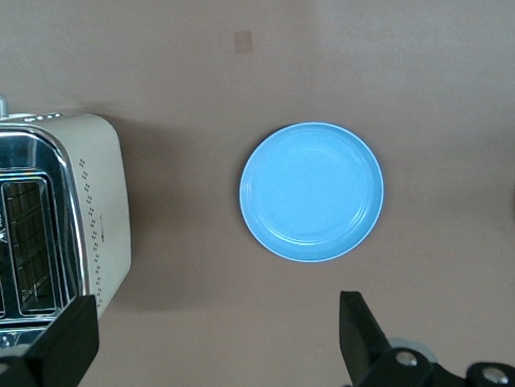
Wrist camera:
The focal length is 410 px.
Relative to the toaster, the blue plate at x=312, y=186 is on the right in the image.
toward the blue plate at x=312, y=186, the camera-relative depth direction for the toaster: farther
